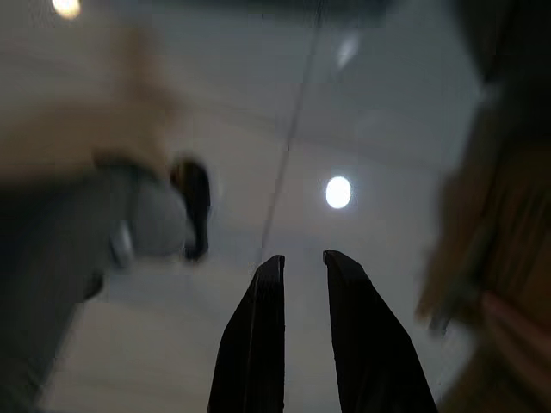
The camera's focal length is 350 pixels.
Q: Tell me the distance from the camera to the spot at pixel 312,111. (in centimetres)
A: 59.3
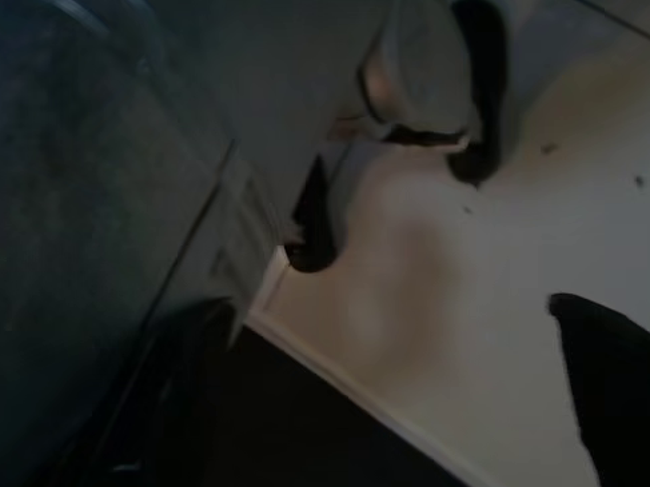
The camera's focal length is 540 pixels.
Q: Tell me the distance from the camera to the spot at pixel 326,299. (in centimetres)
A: 66.9
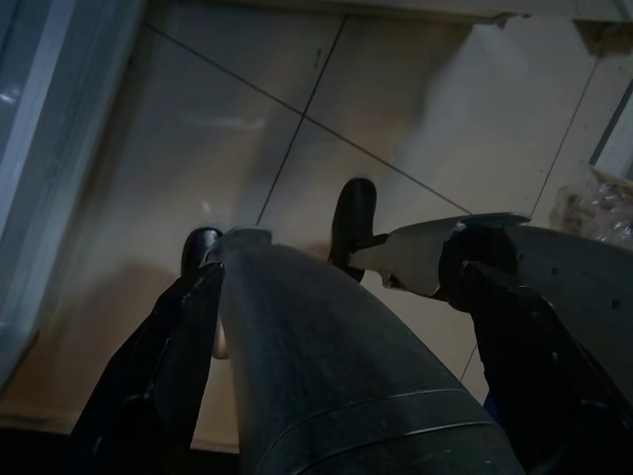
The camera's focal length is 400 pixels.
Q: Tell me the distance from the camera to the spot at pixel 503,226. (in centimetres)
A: 33.8
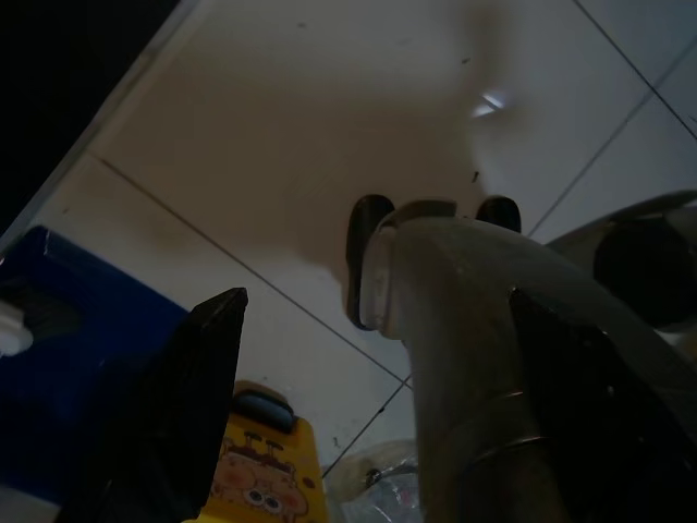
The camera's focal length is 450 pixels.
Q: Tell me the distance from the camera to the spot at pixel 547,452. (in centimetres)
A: 9.3
